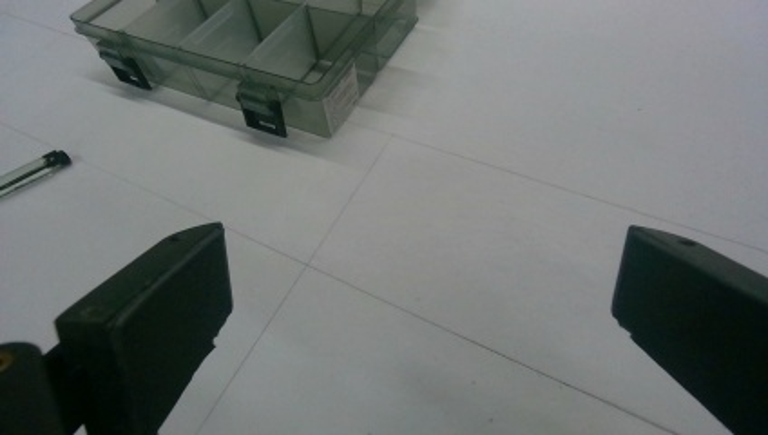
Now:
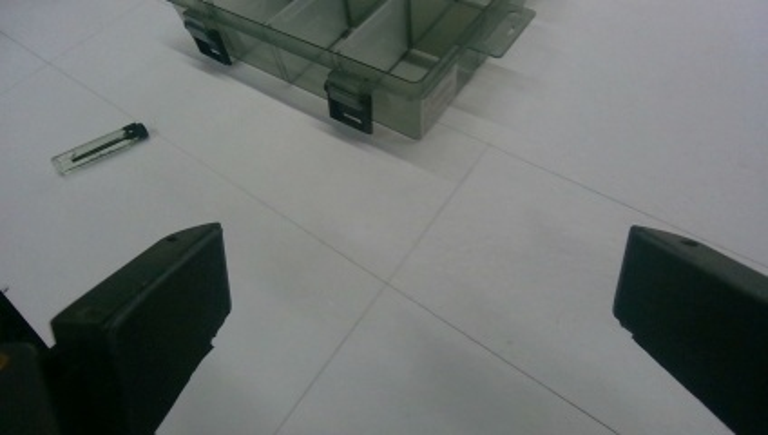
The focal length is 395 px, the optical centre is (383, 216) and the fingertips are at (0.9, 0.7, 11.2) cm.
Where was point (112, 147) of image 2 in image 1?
[33, 176]
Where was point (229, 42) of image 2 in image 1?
[146, 68]
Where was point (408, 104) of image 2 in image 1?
[312, 104]
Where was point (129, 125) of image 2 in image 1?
[49, 153]
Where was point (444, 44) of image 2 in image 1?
[340, 50]
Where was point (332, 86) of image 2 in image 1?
[243, 96]
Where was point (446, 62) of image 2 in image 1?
[342, 65]
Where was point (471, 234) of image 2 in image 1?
[381, 213]
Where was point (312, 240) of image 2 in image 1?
[236, 236]
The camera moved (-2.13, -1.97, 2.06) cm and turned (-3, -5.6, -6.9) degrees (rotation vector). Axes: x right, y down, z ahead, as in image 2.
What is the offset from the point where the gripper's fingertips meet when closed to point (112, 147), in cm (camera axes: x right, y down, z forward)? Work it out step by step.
Match in image 1: (33, 176)
Lens distortion: small
Corrected for the turn = (33, 176) rotated by (3, 5.6, 6.9) degrees = (102, 122)
Disparity in y = 122 - 147 = -25 px
Pixels from centre = 122 - 216 = -94 px
Depth = (focal length * move down - pixels from centre * move ahead) / disparity = (395 * (-1.97) - (-94) * 2.06) / (-25) = (-778.15 - (-193.64)) / (-25) = -584.51 / (-25) = 23.4 cm
Right of the camera ~ -16.2 cm
Down from the camera ~ -4.2 cm
From the fingertips = (right, down, depth) - fingertips = (-16.2, -4.2, 23.4) - (0.9, 0.7, 11.2) = (-17.1, -4.9, 12.2) cm
Would the fingertips close on that exact spot? no
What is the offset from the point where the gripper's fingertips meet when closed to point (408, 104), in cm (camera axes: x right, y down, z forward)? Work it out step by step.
Match in image 1: (312, 104)
Lens distortion: small
Corrected for the turn = (312, 104) rotated by (3, 5.6, 6.9) degrees = (366, 77)
Disparity in x = 366 - 408 = -42 px
Pixels from centre = 366 - 383 = -17 px
Depth = (focal length * move right - pixels from centre * move ahead) / disparity = (395 * (-2.13) - (-17) * 2.06) / (-42) = (-841.35 - (-35.02)) / (-42) = -806.33 / (-42) = 19.2 cm
Right of the camera = (x - centre x) * depth / focal length = (408 - 383) * 19.2 / 395 = 1.2 cm
Down from the camera = (y - centre y) * depth / focal length = (104 - 216) * 19.2 / 395 = -5.4 cm
From the fingertips = (right, down, depth) - fingertips = (1.2, -5.4, 19.2) - (0.9, 0.7, 11.2) = (0.3, -6.1, 8.0) cm
Would the fingertips close on that exact spot? no
